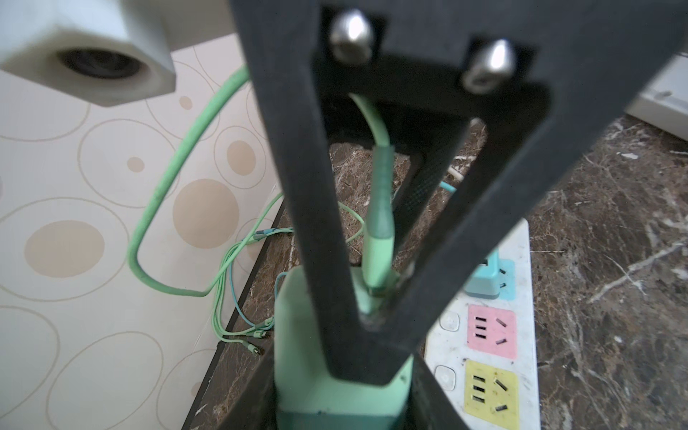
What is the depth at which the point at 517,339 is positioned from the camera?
0.185 meters

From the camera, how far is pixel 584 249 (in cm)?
21.7

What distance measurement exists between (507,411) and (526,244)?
0.406 feet

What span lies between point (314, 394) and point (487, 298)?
7.63 inches

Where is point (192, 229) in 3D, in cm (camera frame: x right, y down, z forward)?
(-22.7, 2.1, 36.9)

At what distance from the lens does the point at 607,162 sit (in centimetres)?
24.3

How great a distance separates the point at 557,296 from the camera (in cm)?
21.0

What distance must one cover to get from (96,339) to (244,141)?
1.063 ft

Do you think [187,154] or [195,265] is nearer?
[187,154]

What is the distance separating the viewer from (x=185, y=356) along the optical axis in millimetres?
358

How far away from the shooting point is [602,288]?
199 mm

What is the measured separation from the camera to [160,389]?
332 millimetres

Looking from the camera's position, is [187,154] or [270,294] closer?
[187,154]

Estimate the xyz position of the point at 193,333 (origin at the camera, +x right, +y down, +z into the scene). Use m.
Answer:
(-0.226, 0.169, 0.368)

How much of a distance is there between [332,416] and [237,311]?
0.373 m

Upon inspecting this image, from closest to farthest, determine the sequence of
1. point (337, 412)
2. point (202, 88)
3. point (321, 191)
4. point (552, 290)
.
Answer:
point (321, 191)
point (337, 412)
point (552, 290)
point (202, 88)

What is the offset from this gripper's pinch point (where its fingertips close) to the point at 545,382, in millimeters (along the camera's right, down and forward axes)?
(161, 72, 94)

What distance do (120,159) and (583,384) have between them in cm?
50.2

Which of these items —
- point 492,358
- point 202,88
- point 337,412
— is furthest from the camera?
point 202,88

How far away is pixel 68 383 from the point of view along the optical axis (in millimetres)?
263

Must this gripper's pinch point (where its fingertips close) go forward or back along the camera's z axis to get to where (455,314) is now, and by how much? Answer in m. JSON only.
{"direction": "forward", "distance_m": 0.118}

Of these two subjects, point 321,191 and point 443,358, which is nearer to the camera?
point 321,191

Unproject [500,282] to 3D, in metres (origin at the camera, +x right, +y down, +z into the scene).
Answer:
(0.140, 0.055, 0.210)

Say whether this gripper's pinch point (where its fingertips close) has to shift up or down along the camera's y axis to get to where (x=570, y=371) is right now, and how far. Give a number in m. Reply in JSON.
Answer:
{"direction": "down", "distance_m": 0.062}

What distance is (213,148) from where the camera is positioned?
39.1 centimetres

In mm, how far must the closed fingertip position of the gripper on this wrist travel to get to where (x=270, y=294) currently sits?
301

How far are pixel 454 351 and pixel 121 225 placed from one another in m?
0.392
